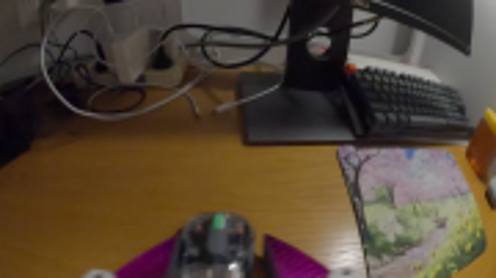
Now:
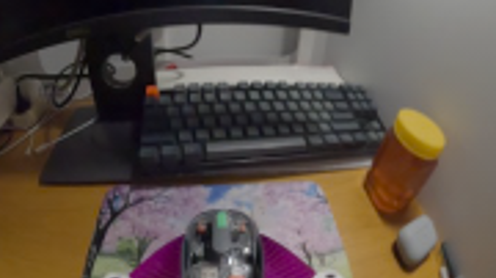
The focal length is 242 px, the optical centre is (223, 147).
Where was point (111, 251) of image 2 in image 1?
[371, 200]
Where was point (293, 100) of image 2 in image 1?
[431, 92]
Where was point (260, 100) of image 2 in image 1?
[417, 89]
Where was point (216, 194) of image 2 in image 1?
[409, 154]
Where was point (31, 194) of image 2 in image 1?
[239, 155]
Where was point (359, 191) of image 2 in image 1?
[465, 159]
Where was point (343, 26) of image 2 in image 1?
[468, 52]
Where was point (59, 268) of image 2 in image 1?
[329, 226]
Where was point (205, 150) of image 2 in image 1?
[409, 119]
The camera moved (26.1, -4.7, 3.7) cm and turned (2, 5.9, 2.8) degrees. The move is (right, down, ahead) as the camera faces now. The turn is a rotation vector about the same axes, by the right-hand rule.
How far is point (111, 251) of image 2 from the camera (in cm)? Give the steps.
In image 1: (371, 200)
Lens distortion: too large to triangulate
Depth by eye ≈ 21.0 cm
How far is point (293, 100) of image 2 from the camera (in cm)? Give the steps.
In image 1: (431, 92)
Lens distortion: too large to triangulate
Depth by eye ≈ 32.2 cm
